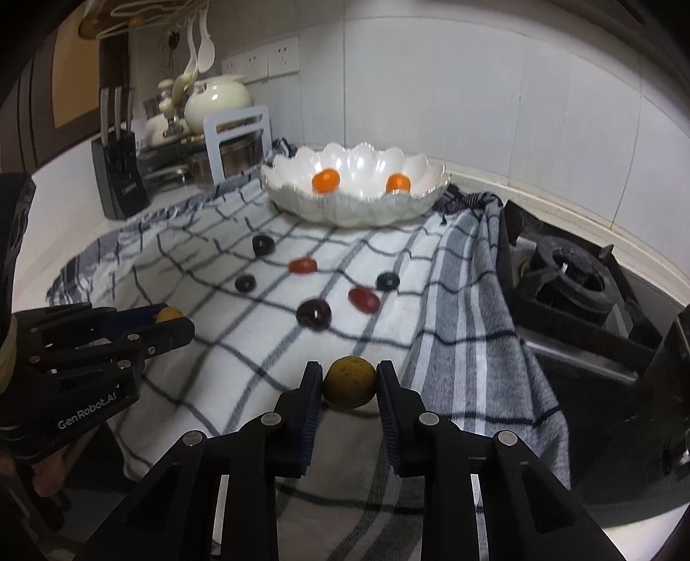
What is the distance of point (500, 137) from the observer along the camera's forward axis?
0.355 m

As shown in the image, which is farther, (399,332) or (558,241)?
(558,241)

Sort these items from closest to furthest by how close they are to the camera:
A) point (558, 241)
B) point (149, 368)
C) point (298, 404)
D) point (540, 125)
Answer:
point (298, 404) < point (149, 368) < point (558, 241) < point (540, 125)

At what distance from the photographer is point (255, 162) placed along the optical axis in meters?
0.544

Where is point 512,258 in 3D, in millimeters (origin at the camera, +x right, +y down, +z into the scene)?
(205, -48, 286)

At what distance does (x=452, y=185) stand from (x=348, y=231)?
0.793 feet

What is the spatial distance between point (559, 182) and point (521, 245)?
21.3 centimetres

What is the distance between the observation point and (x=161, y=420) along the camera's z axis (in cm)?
14.7

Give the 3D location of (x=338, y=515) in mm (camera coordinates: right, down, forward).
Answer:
(-6, 120, 109)

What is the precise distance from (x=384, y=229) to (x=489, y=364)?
0.223 meters

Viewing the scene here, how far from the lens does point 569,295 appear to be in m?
0.186

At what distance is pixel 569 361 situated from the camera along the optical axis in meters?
0.169

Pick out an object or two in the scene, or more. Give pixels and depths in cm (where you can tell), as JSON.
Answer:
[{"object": "cream teapot", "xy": [216, 102], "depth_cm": 38.8}, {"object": "gas hob", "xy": [569, 285], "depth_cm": 18.5}, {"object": "white rack", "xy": [235, 143], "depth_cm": 45.8}, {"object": "knife block", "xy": [119, 181]}]

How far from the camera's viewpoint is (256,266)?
0.284 metres

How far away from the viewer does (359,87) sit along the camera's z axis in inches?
15.83

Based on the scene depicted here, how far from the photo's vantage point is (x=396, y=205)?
0.928 ft

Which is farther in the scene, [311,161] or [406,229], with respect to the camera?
[311,161]

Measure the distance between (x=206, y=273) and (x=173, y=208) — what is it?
0.266 meters
